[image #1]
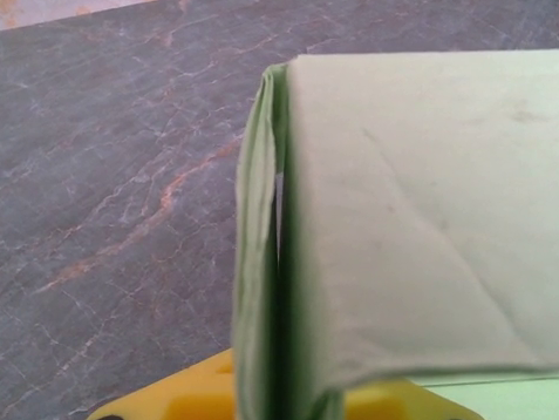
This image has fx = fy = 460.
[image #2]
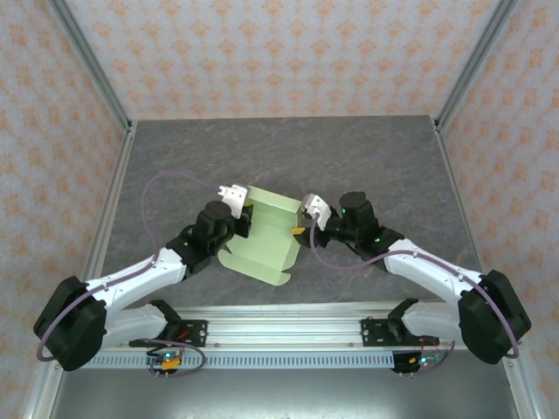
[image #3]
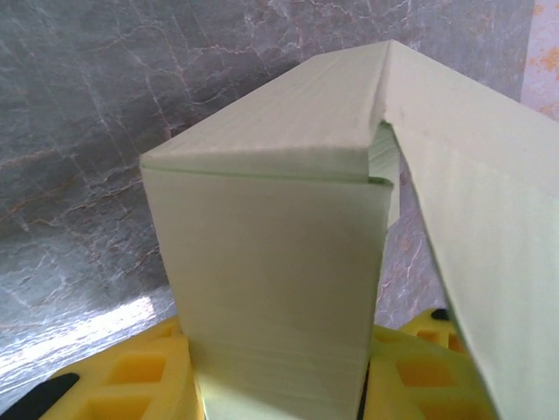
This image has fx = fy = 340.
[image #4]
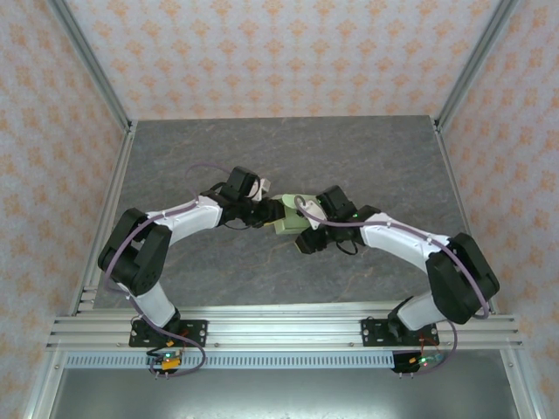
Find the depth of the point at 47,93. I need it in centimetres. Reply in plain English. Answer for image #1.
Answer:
About 39.1 cm.
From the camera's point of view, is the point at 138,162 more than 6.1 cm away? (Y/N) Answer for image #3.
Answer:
Y.
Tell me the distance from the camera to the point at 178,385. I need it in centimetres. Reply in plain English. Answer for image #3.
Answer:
6.2 cm or so.
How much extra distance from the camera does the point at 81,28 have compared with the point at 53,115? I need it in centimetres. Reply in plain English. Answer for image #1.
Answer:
I'd say 8.2 cm.
